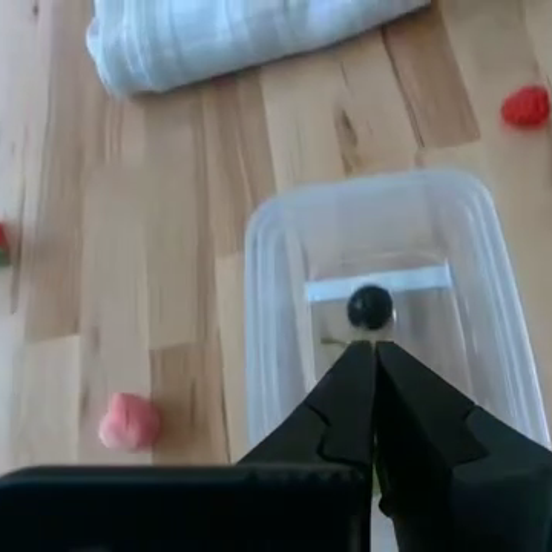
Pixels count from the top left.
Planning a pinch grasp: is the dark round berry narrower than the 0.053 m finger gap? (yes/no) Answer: yes
